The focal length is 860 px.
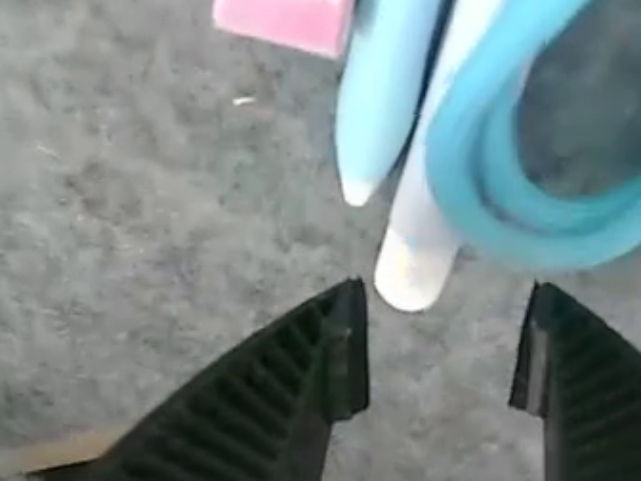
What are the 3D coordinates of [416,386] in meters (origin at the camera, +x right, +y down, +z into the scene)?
(0.018, 0.028, 0.165)

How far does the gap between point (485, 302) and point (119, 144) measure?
67 mm

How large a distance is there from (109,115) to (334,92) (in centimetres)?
3.7

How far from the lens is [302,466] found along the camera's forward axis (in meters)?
0.107

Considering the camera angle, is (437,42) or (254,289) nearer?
(437,42)

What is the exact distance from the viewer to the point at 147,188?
0.149 meters

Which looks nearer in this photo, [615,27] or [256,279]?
[615,27]

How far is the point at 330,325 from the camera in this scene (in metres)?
0.124

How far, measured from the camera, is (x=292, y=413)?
0.351ft

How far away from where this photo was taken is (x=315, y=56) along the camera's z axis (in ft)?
0.417

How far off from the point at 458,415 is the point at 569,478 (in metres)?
0.076

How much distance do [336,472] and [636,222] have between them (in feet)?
0.291

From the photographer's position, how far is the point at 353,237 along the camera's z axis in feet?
0.480

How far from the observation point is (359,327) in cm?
12.6

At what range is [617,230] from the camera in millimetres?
129

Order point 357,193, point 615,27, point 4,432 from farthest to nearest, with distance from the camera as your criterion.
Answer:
point 4,432 > point 357,193 > point 615,27

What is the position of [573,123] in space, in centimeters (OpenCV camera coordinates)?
(3.8, -1.8, 12.5)

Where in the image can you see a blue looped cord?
[577,239]
